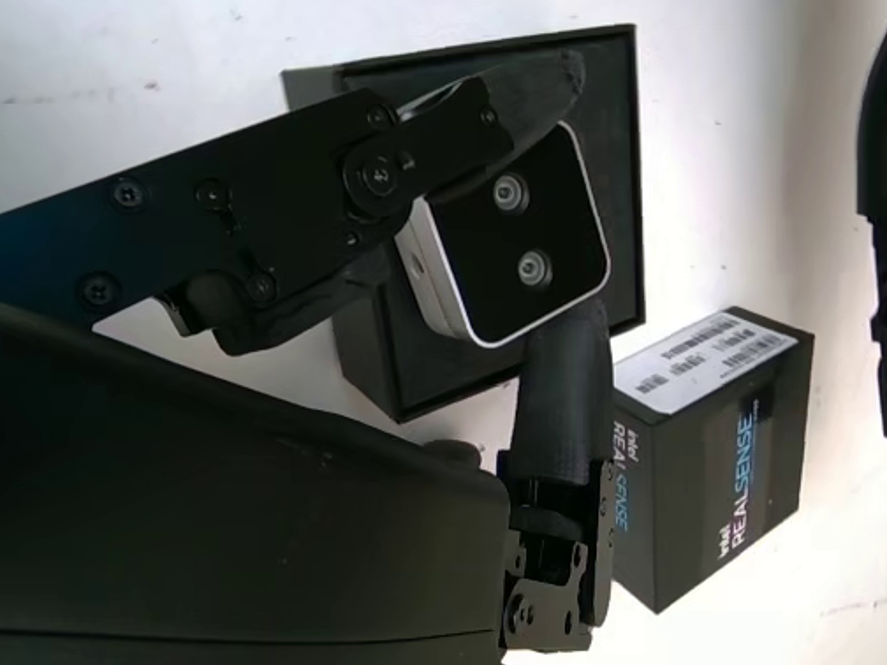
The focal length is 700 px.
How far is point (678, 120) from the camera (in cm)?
24.8
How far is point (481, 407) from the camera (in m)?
0.236
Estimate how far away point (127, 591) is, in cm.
5.6
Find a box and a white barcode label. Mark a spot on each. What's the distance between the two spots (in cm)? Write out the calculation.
Box: pixel (713, 401), depth ≈ 24.3 cm
White barcode label: pixel (681, 370), depth ≈ 25.7 cm
Difference across the image ≈ 1.2 cm
Depth difference = 25.7 - 24.3 = 1.4 cm
Straight-line distance = √(difference across the image² + depth difference²) = √(1.2² + 1.4²) = 1.8 cm
